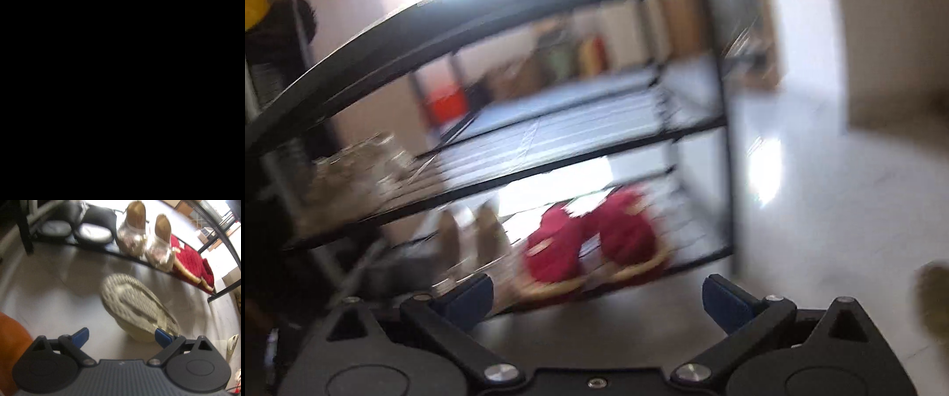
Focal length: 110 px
1. how far away is the black shoe rack at 135,259 from the camera in this shot
About 30.2 cm.
2. What's the depth of the beige slipper at 138,308 in this frame?
About 19.7 cm.
3. How far does the spot at pixel 75,308 lie from the point of view of this shot?
About 24.3 cm.
4. Is the distance from the camera to the spot at pixel 36,280 greater than the distance to the spot at pixel 150,251? (yes/no)
No.
